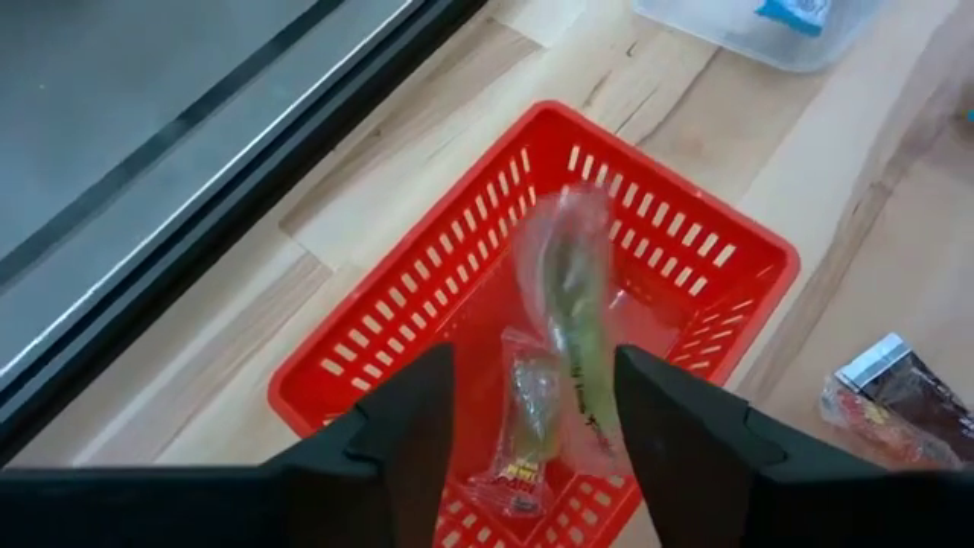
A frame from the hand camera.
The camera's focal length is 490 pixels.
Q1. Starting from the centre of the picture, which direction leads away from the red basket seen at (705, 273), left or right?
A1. Left.

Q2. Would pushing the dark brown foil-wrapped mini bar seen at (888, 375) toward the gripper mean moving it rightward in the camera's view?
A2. No.

